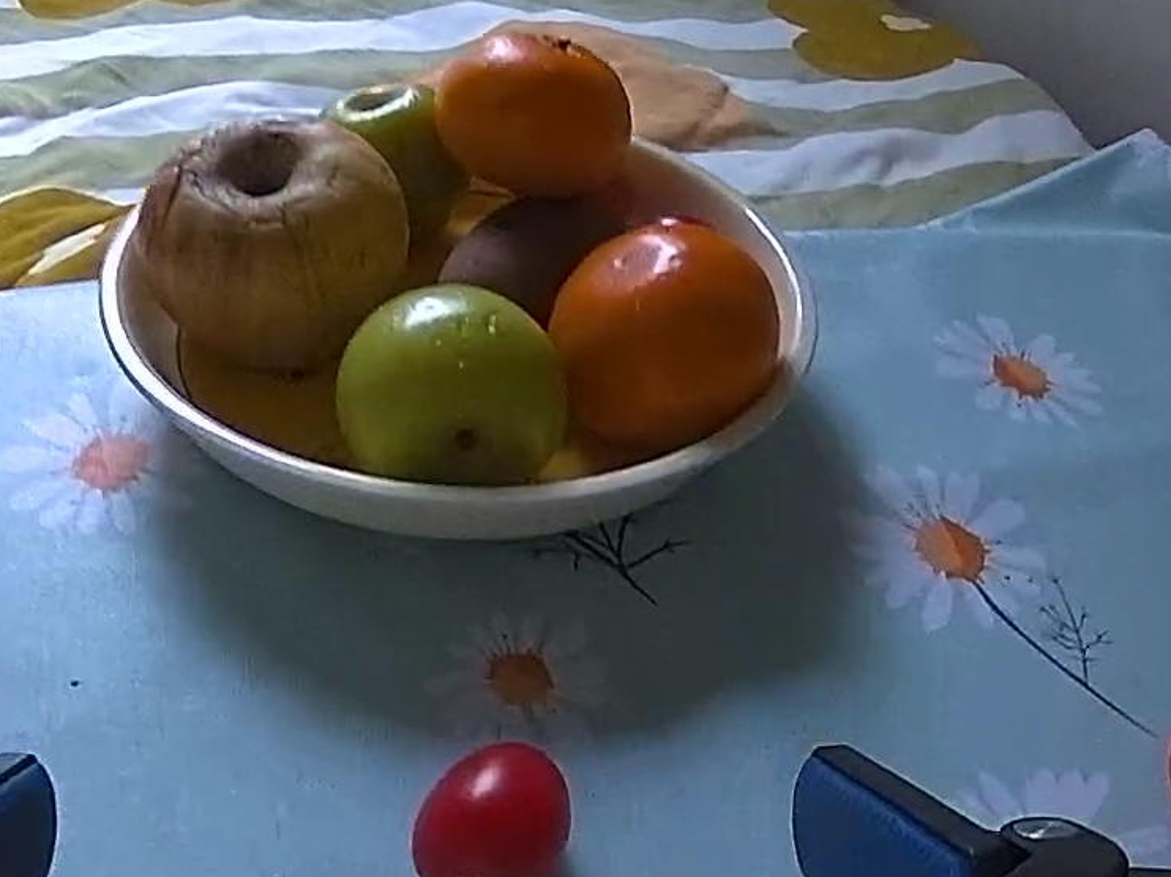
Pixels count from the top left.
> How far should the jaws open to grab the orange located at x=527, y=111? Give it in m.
Something like 0.056 m.
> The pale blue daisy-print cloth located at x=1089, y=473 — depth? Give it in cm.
32.4 cm or so.
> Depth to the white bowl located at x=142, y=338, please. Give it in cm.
Roughly 30.0 cm from the viewpoint.
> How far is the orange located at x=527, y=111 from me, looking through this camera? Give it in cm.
The depth is 31.6 cm.
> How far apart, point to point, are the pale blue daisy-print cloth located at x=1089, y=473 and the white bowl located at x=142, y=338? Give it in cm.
Best guess: 28.3 cm.
